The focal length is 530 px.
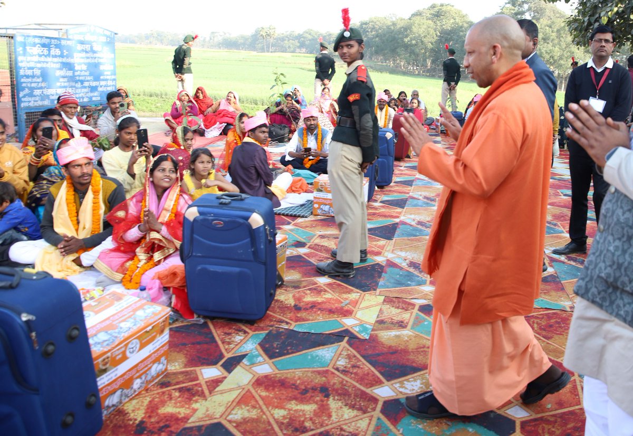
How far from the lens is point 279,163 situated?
352 inches

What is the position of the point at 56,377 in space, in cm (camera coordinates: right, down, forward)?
(-100, 61, 204)

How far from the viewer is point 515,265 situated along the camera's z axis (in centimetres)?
219

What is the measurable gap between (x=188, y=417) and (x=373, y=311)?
1559 millimetres

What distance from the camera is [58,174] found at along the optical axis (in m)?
4.91

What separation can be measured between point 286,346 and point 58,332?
4.76 feet

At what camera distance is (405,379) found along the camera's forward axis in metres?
2.85

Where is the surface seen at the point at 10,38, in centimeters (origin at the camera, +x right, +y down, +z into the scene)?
(-548, -322, 950)

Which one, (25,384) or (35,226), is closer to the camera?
(25,384)

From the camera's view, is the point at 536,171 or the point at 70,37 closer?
the point at 536,171

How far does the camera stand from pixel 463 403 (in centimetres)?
234

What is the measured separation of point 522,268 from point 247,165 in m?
3.65

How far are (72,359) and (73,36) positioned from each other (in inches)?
426

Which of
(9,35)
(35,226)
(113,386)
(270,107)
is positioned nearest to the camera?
(113,386)

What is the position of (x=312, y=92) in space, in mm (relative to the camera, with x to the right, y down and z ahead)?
(-219, -6954, 29312)

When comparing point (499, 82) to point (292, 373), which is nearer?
point (499, 82)

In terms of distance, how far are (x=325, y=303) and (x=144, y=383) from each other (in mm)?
1443

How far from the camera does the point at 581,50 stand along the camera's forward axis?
5028cm

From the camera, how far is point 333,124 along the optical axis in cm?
1007

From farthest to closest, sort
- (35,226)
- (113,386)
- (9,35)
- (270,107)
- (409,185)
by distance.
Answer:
(270,107)
(9,35)
(409,185)
(35,226)
(113,386)

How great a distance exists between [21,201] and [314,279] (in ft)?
9.22

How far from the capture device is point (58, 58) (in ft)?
34.4

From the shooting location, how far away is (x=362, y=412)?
101 inches
